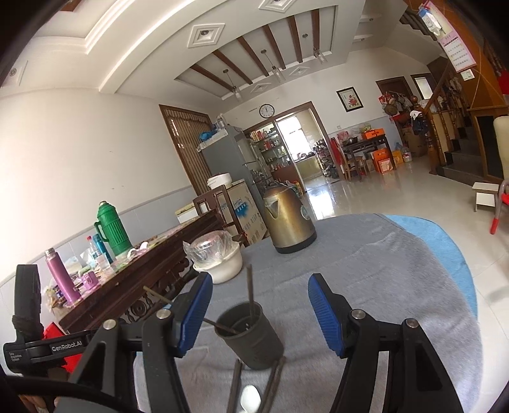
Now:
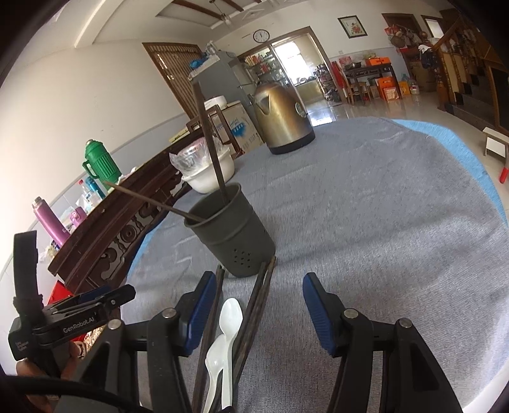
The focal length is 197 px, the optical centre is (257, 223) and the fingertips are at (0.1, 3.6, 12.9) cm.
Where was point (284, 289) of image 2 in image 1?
[292, 380]
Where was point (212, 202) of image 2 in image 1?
[234, 313]
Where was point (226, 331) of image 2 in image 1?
[246, 409]
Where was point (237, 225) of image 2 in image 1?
[258, 337]
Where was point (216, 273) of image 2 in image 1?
[235, 365]
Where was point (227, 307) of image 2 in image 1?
[247, 391]
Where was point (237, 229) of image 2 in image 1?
[258, 340]
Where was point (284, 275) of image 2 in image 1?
[292, 370]
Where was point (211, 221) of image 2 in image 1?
[241, 336]
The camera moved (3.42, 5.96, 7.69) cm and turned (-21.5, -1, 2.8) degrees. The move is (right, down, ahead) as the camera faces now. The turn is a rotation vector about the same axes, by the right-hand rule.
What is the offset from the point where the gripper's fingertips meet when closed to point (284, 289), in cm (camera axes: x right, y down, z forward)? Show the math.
Match in image 1: (292, 380)
Lens distortion: too large to triangulate
Depth by eye ≈ 20.9 cm
Right of the camera ≈ 3.0 cm
Down from the camera ≈ 7.3 cm
From the fingertips = (right, down, depth) - fingertips = (3.0, 7.3, 20.9) - (0.1, 3.6, 12.9) = (2.9, 3.7, 8.0) cm
Between the fingers? no
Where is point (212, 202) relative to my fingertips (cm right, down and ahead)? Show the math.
Match in image 1: (234, 313)
Lens distortion: too large to triangulate
Depth by eye ≈ 25.9 cm
Right of the camera ≈ -6.1 cm
Down from the camera ≈ -2.9 cm
From the fingertips = (right, down, depth) - fingertips = (-6.1, -2.9, 25.9) - (0.1, 3.6, 12.9) = (-6.2, -6.5, 13.0) cm
Between the fingers? no
